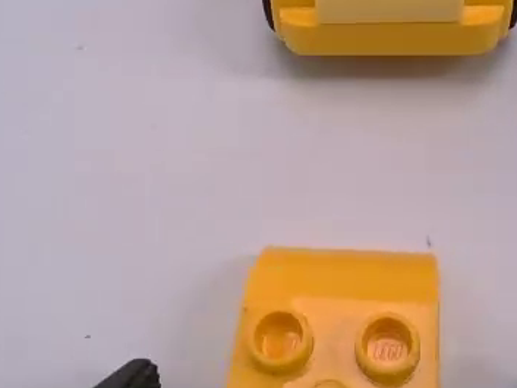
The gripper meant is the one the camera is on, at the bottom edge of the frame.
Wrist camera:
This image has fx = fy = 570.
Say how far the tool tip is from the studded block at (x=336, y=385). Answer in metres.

roughly 0.012m

